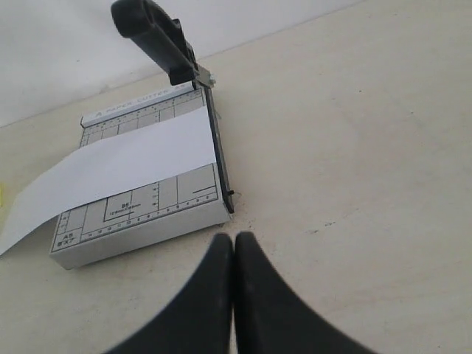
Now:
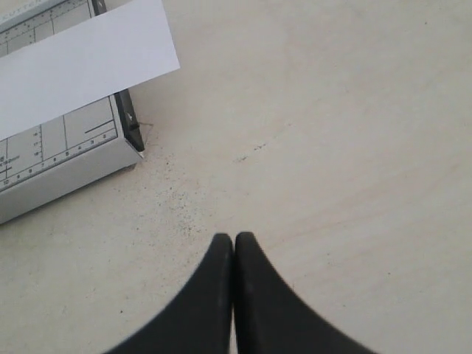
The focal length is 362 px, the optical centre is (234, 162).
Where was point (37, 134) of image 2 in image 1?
[156, 189]
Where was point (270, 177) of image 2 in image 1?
[337, 250]
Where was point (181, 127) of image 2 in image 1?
[264, 198]
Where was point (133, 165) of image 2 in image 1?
[222, 224]
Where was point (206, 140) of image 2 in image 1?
[284, 212]
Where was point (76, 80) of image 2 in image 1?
[189, 152]
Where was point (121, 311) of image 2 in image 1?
hidden
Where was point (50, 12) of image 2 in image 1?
[172, 100]
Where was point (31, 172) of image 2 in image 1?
[149, 217]
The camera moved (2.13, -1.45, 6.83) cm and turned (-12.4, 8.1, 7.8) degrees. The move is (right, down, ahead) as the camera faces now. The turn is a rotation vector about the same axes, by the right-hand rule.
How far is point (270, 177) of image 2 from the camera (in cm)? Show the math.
In image 1: (337, 250)
Lens distortion: small
Without the rotation = (337, 250) rotated by (12.4, -8.1, -7.8) degrees = (287, 158)
Parallax in y = 158 - 177 = -19 px
Pixels from centre = 158 - 162 = -4 px
Depth = (focal length * move down - pixels from centre * move ahead) / parallax = (362 * (-1.45) - (-4) * 6.83) / (-19) = (-524.9 - (-27.32)) / (-19) = -497.58 / (-19) = 26.2 cm
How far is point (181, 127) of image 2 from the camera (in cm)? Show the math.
In image 1: (264, 198)
Lens distortion: small
Without the rotation = (264, 198) rotated by (12.4, -8.1, -7.8) degrees = (212, 119)
Parallax in x = 212 - 181 = 31 px
Pixels from centre = 212 - 234 = -22 px
Depth = (focal length * move right - pixels from centre * move ahead) / parallax = (362 * 2.13 - (-22) * 6.83) / 31 = (771.06 - (-150.26)) / 31 = 921.32 / 31 = 29.7 cm
